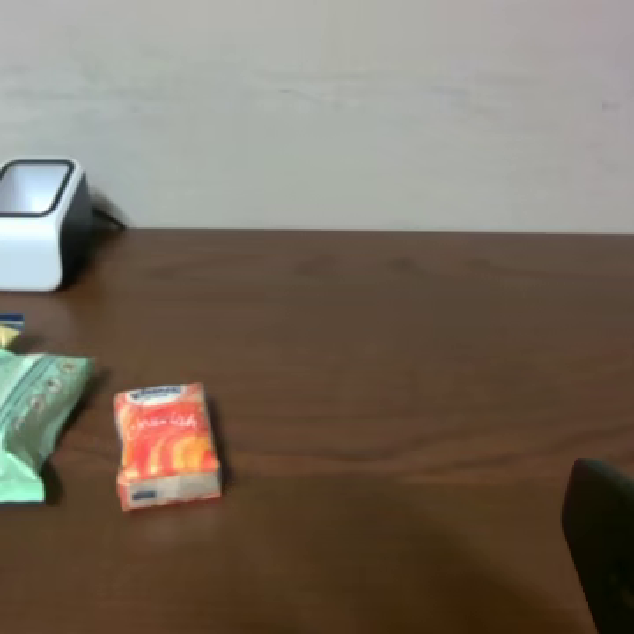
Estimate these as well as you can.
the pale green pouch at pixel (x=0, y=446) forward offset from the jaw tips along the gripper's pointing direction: 16.5 centimetres.
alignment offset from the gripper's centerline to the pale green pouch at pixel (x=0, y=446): Left by 13.3 centimetres, down by 11.2 centimetres.
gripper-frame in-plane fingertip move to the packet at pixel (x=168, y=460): Left by 4.7 centimetres, down by 11.7 centimetres.
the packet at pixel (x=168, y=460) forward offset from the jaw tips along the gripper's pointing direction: 16.1 centimetres.
